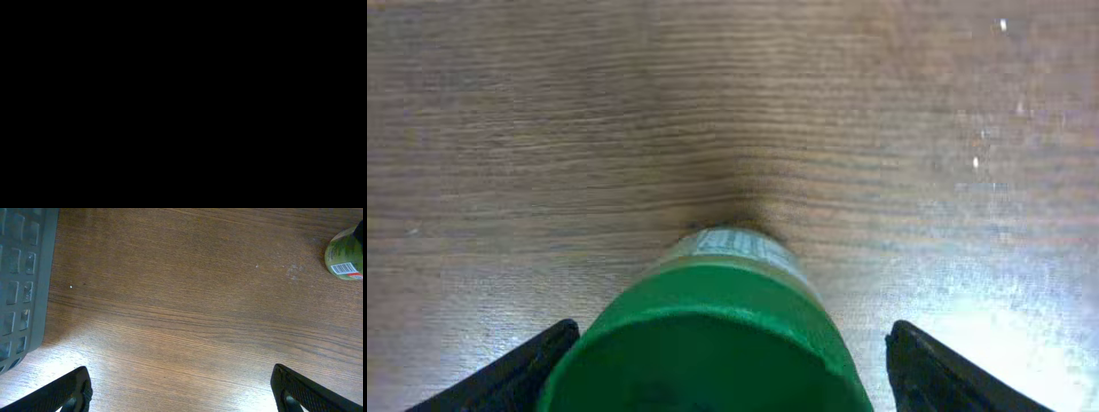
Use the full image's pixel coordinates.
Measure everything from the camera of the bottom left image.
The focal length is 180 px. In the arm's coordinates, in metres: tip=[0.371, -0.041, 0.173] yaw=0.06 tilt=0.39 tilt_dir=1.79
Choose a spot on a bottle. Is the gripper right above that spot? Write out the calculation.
Bottle: at (346, 255)
Where the gripper would land: (189, 324)
Gap right in the image ~ 0.180 m
Gap up in the image ~ 0.089 m
Image right, in the arm's axes = (cos(yaw), sin(yaw)) = (cos(0.06), sin(0.06)) = (0.998, 0.060)
Image up, in the arm's axes = (-sin(yaw), cos(yaw)) = (-0.060, 0.998)
Move = gap right * image right + gap up * image up = 0.180 * (0.998, 0.060) + 0.089 * (-0.060, 0.998) = (0.174, 0.100) m
Target = tip + move = (0.371, -0.041) + (0.174, 0.100) = (0.545, 0.059) m
Length of the move = sqrt(0.174**2 + 0.100**2) = 0.201 m
Lined up (within 0.02 m)? 0.201 >= 0.02, so no
